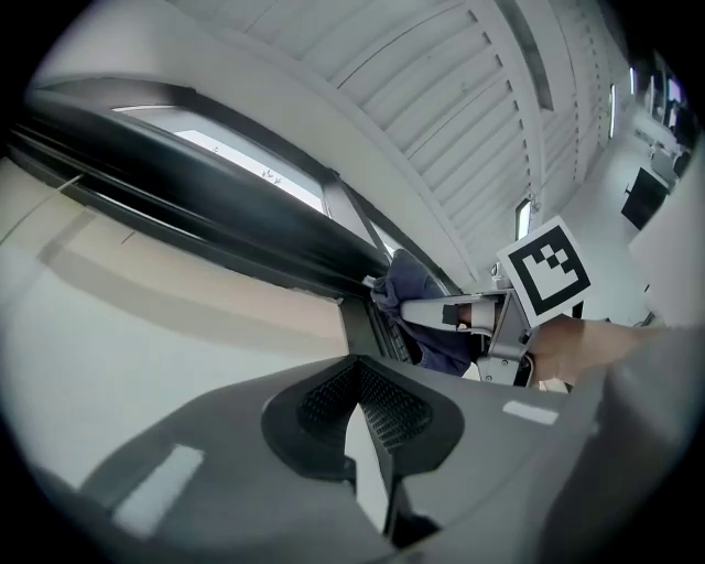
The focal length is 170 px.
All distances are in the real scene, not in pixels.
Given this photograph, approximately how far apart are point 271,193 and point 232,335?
0.147 m

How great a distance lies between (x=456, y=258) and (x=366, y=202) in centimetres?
139.5

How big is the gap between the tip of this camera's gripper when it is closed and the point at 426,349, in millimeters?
98

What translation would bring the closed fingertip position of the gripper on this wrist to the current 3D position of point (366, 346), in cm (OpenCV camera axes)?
(0.9, 3.8, 10.7)

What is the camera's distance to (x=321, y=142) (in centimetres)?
73.7

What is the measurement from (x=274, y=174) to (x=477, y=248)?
102.85 inches

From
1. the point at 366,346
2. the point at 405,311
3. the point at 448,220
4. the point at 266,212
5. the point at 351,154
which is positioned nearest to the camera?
the point at 266,212

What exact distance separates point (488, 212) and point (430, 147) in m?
1.217

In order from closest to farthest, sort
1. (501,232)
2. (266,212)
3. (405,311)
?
(266,212)
(405,311)
(501,232)

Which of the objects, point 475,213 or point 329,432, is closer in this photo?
point 329,432

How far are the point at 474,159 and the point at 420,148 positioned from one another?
60.6 centimetres

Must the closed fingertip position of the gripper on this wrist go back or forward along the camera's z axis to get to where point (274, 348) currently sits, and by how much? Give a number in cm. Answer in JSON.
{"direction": "forward", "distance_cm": 5.4}

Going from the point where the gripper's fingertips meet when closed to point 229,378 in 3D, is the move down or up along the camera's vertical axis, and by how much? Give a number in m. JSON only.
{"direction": "down", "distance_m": 0.034}

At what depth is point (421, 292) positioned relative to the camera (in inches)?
7.31

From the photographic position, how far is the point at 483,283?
7.766ft

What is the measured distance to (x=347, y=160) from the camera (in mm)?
842

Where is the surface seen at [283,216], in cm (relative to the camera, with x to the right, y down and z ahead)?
(-7.0, -6.3, 15.4)

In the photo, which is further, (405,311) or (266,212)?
(405,311)

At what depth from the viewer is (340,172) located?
34.81 inches

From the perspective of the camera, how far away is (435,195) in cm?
137.9

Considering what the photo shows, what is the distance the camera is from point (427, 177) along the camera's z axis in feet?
4.059

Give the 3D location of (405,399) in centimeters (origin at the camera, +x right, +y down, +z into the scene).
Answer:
(2.4, 5.6, 6.6)

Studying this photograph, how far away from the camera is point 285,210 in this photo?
6.09 inches

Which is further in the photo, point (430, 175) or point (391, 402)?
point (430, 175)

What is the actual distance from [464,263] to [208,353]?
7.934ft

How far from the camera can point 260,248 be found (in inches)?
5.89

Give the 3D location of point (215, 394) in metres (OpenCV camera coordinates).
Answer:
(-0.061, 0.051, 0.051)
